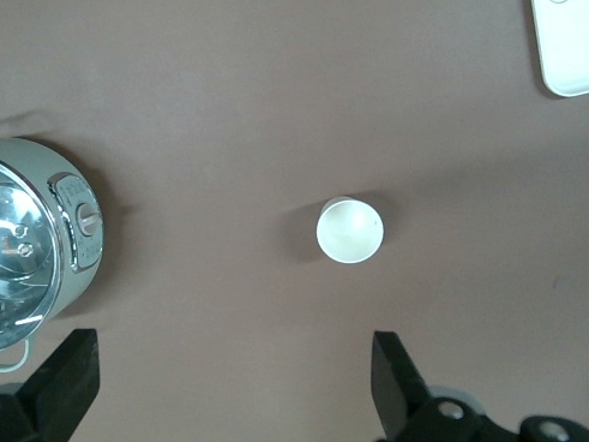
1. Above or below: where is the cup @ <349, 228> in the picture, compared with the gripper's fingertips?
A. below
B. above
B
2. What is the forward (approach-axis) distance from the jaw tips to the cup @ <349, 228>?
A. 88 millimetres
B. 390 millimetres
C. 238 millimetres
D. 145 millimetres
B
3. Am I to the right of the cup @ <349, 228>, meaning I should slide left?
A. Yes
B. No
B
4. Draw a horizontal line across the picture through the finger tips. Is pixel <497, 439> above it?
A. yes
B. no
B
